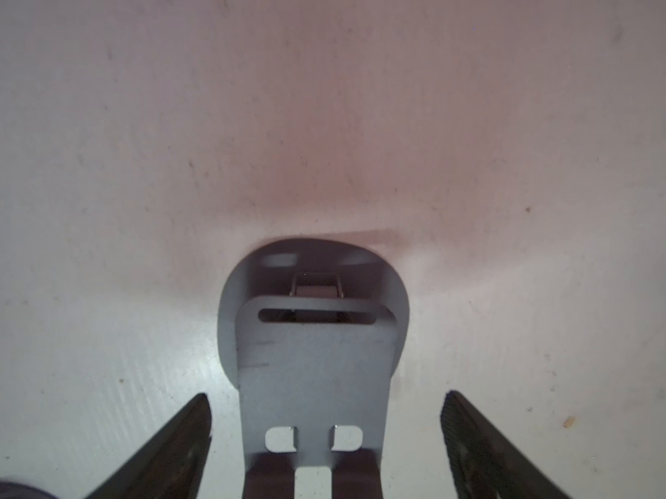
Measured from the camera, the grey phone stand @ (316, 363) is 107 millimetres away.
The camera's distance to the point at (364, 197) comes out to 114 millimetres.
Measured point to point, the grey phone stand @ (316, 363) and the point at (203, 199) are 73 millimetres apart.
Between the point at (541, 400) and the point at (48, 96), the nearer to the camera turns out to be the point at (48, 96).
The straight-line distance between the point at (171, 477) and the point at (48, 96) is 120 millimetres.
The point at (171, 477) lies at roughly 77 millimetres from the camera.
For the point at (582, 383) versus the point at (142, 114), the deeper object is the point at (582, 383).
The range from the camera to the point at (203, 199) is 108 millimetres.
